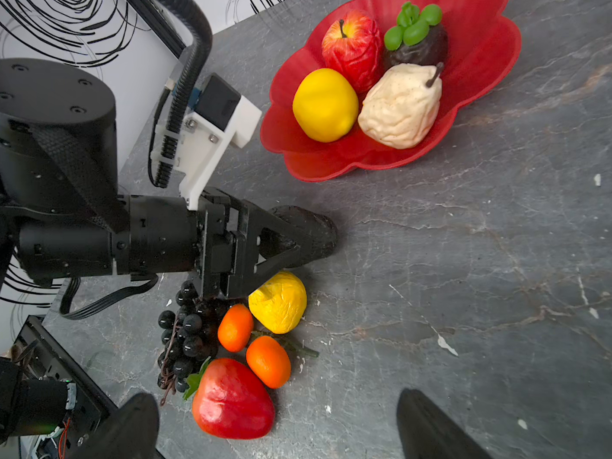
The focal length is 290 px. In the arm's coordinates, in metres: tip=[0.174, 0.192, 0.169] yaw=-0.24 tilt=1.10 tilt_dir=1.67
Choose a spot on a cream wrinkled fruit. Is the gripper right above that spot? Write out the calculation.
Cream wrinkled fruit: pixel (399, 112)
Spot straight below the gripper: (395, 411)
Offset right in the picture ≈ 0.060 m
Offset up in the picture ≈ 0.199 m
Picture right, in the arm's axes = (cos(yaw), sin(yaw)) = (cos(-0.24), sin(-0.24)) = (0.971, -0.238)
Picture up, in the arm's axes = (-sin(yaw), cos(yaw)) = (0.238, 0.971)
Move = offset right × picture right + offset up × picture up = 0.060 × (0.971, -0.238) + 0.199 × (0.238, 0.971) = (0.106, 0.179) m
Target = tip + move = (0.174, 0.192) + (0.106, 0.179) = (0.280, 0.371) m
Distance to move = √(0.106² + 0.179²) = 0.208 m
Lined up (within 0.02 m)? 0.208 ≥ 0.02, so no
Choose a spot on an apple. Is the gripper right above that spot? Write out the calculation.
Apple: pixel (353, 42)
Spot straight below the gripper: (395, 411)
Offset right in the picture ≈ 0.040 m (measured parallel to the ground, though from here the point appears left of the landing spot)
Offset up in the picture ≈ 0.318 m
Picture right, in the arm's axes = (cos(yaw), sin(yaw)) = (cos(-0.24), sin(-0.24)) = (0.971, -0.238)
Picture up, in the arm's axes = (-sin(yaw), cos(yaw)) = (0.238, 0.971)
Move = offset right × picture right + offset up × picture up = 0.040 × (0.971, -0.238) + 0.318 × (0.238, 0.971) = (0.115, 0.299) m
Target = tip + move = (0.174, 0.192) + (0.115, 0.299) = (0.289, 0.491) m
Distance to move = √(0.115² + 0.299²) = 0.320 m
Lined up (within 0.02 m)? 0.320 ≥ 0.02, so no
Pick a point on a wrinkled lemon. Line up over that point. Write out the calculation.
Wrinkled lemon: pixel (278, 299)
Spot straight below the gripper: (395, 411)
Offset right in the picture ≈ -0.071 m
Offset up in the picture ≈ 0.080 m
Picture right, in the arm's axes = (cos(yaw), sin(yaw)) = (cos(-0.24), sin(-0.24)) = (0.971, -0.238)
Picture up, in the arm's axes = (-sin(yaw), cos(yaw)) = (0.238, 0.971)
Move = offset right × picture right + offset up × picture up = -0.071 × (0.971, -0.238) + 0.080 × (0.238, 0.971) = (-0.050, 0.095) m
Target = tip + move = (0.174, 0.192) + (-0.050, 0.095) = (0.124, 0.287) m
Distance to move = √((-0.050)² + 0.095²) = 0.107 m
Lined up before the move (within 0.02 m)? 0.107 ≥ 0.02, so no
